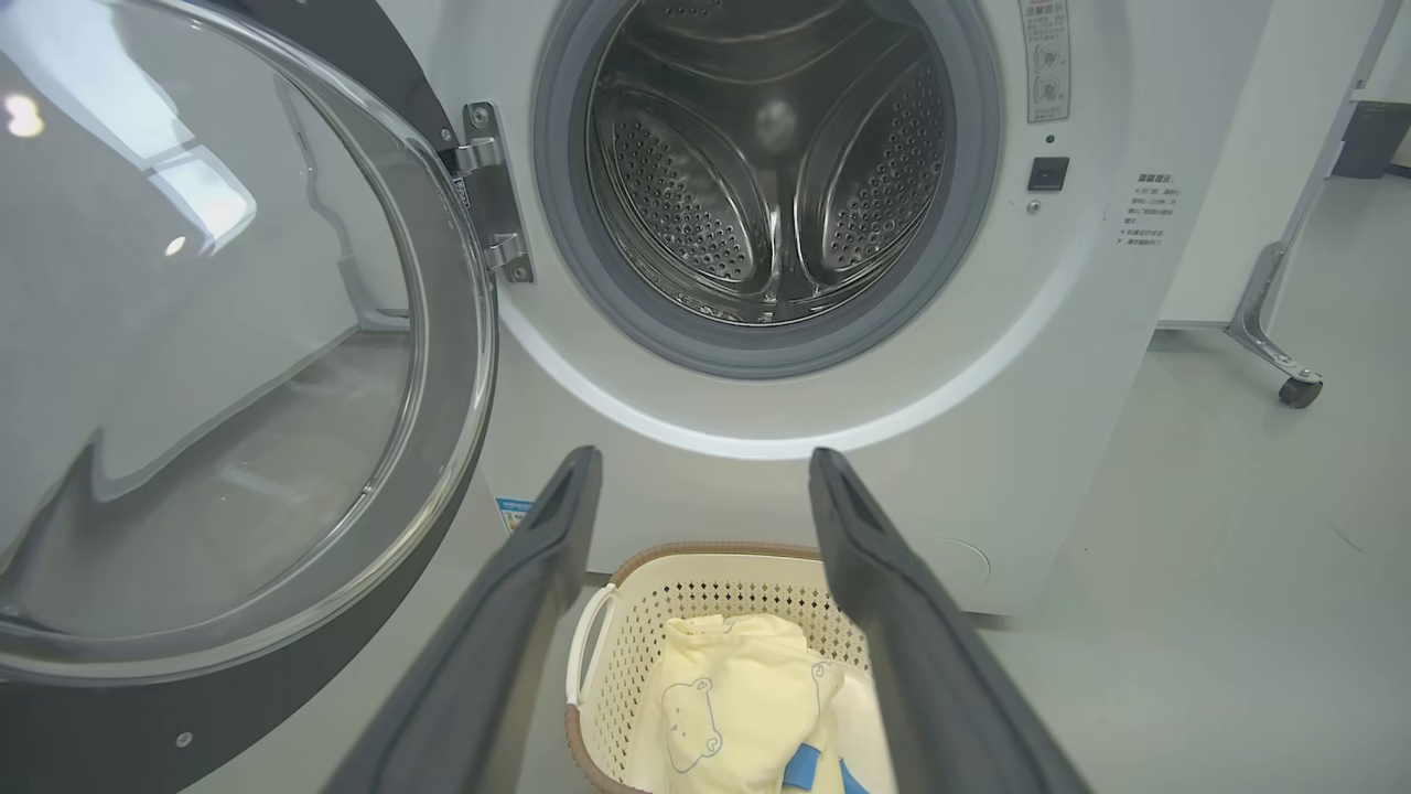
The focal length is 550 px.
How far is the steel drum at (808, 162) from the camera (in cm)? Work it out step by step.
Physical size ~ 25.2 cm
Opposite edges: (590, 162), (944, 162)
Size in the image = 944 - 590 = 354 px
Depth = focal length * physical size / size in the image = 550 * 25.2 / 354 = 39.2 cm
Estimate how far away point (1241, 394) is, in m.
0.90
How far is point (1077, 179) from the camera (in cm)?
34.5
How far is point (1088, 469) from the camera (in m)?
0.44
